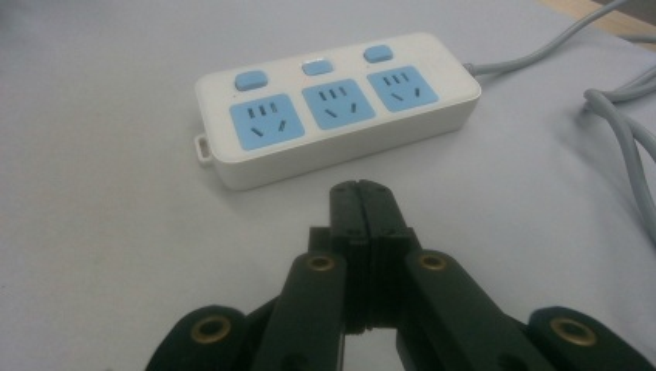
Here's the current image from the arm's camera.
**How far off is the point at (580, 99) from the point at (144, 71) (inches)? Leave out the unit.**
12.7

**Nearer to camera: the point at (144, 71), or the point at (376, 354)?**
point at (376, 354)

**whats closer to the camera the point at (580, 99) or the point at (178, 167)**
point at (178, 167)

